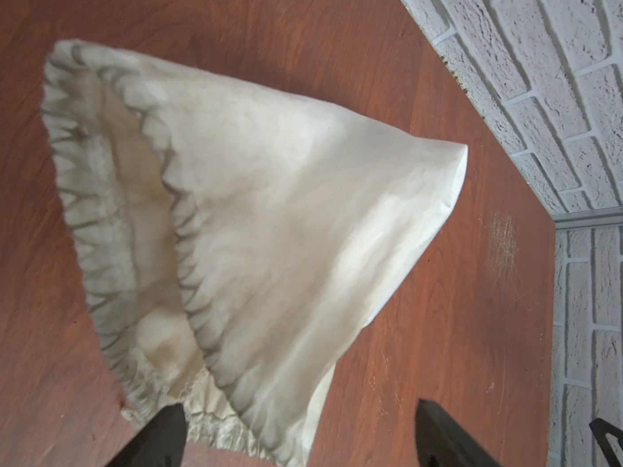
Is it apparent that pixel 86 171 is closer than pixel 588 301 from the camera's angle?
Yes

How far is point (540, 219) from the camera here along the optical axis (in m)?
0.677

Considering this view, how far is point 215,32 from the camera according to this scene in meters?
0.229

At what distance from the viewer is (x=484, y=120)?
52.9cm

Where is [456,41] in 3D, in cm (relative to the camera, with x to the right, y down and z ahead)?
(21.8, -27.0, 46.9)

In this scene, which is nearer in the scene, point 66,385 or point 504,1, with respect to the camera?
point 66,385

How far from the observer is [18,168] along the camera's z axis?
5.99 inches

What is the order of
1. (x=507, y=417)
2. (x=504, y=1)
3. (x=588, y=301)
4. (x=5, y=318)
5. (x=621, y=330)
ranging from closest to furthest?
1. (x=5, y=318)
2. (x=504, y=1)
3. (x=507, y=417)
4. (x=621, y=330)
5. (x=588, y=301)

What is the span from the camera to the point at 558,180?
678mm

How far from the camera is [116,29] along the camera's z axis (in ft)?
0.614

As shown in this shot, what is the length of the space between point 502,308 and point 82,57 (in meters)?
0.612

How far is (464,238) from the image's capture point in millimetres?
455

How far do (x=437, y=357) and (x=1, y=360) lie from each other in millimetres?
408

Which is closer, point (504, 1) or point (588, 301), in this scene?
point (504, 1)

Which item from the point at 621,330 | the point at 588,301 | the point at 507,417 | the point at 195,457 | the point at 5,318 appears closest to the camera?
the point at 5,318

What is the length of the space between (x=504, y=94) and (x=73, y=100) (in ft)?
2.046

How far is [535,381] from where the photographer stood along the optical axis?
1.937 feet

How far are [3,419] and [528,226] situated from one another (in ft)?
2.546

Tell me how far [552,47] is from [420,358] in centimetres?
45.2

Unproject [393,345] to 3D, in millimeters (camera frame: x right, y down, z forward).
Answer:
(90, 117, 330)

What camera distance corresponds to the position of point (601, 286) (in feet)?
2.260

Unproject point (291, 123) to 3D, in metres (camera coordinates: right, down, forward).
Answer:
(-0.010, -0.048, 0.143)

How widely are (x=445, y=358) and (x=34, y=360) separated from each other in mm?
415
